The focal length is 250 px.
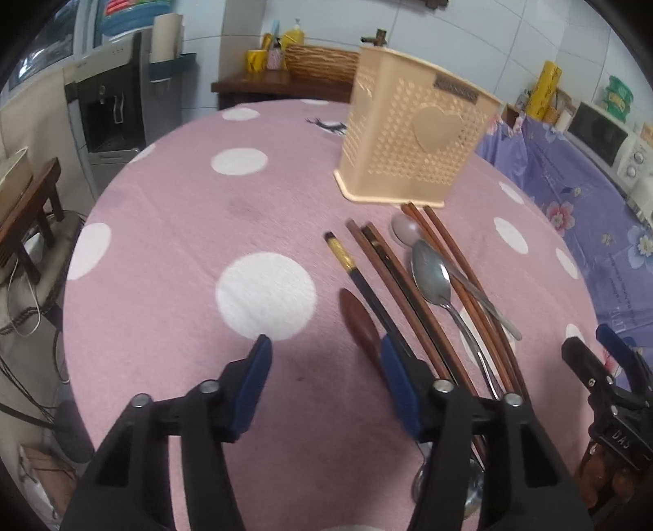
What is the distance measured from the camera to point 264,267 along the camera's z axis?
17.9 cm

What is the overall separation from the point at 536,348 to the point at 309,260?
0.780 feet

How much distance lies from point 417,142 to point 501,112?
4.385 feet

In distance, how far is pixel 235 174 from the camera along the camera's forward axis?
9.79 inches

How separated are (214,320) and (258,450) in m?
0.084

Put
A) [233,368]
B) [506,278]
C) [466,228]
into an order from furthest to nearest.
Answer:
[466,228]
[506,278]
[233,368]

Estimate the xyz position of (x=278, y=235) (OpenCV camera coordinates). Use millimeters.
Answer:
(-40, -32, 202)

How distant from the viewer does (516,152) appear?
0.666m

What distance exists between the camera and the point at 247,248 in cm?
18.7

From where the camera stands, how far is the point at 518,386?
5.78 inches

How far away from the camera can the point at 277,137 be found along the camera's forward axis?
32.5 centimetres

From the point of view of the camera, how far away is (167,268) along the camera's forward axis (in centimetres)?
16.2

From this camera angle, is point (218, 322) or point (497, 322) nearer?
point (218, 322)

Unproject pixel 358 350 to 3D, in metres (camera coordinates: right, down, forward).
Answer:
(0.020, 0.048, 0.153)

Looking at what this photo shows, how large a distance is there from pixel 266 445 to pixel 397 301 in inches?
5.20

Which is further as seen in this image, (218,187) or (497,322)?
(218,187)

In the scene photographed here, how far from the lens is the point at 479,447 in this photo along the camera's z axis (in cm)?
11.4
